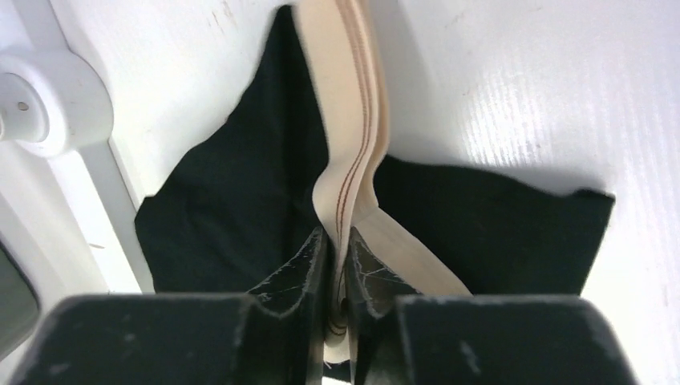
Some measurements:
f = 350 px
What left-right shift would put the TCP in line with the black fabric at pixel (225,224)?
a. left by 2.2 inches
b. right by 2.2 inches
a
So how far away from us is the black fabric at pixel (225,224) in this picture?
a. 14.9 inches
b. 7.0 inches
b
